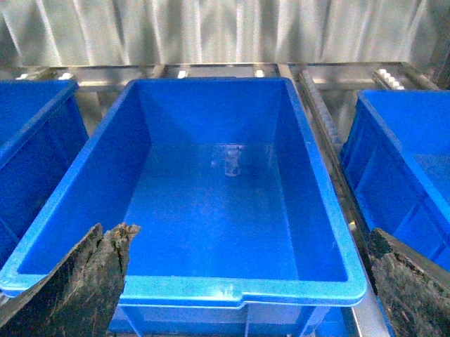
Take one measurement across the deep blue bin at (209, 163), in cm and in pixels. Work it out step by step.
Real size ~ 35.2 cm
Edge pixels: (46, 203), (339, 207)
Apparent size = sqrt((339 - 46)**2 + (207 - 203)**2) = 293 px
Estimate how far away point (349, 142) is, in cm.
59.6
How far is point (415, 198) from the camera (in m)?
0.383
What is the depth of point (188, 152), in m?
0.697
